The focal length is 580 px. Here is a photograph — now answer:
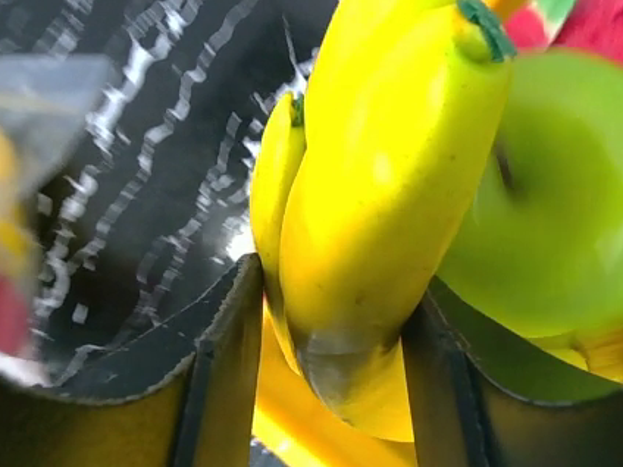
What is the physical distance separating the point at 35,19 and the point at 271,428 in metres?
0.287

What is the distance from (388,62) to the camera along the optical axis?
7.8 cm

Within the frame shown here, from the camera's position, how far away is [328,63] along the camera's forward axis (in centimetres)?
10.0

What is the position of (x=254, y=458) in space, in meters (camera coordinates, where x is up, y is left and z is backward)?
(-0.117, 0.029, -0.308)

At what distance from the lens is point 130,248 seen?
0.332m

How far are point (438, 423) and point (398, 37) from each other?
58mm

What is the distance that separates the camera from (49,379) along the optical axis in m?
0.338

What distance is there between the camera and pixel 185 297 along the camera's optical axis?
1.056 ft

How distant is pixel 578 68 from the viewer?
0.135m

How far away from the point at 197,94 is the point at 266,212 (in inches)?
9.04

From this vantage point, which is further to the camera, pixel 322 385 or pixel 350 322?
pixel 322 385

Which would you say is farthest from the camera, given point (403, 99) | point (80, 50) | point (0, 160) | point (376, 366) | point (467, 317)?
point (80, 50)

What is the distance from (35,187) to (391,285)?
0.306 metres

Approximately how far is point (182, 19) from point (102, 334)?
0.611 feet

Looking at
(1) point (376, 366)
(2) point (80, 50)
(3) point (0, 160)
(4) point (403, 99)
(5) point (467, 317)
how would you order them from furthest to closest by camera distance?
1. (2) point (80, 50)
2. (3) point (0, 160)
3. (1) point (376, 366)
4. (5) point (467, 317)
5. (4) point (403, 99)

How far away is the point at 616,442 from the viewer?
0.039m

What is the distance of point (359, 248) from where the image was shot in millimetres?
91

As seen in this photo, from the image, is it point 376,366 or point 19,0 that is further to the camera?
point 19,0

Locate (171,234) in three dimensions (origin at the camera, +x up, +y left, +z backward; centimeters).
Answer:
(0.0, 7.8, -32.6)

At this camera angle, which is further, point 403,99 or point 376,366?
point 376,366

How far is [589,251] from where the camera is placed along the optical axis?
130 millimetres

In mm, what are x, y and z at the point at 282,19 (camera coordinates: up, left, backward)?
(121, 16, -318)

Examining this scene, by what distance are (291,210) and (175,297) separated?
0.772ft
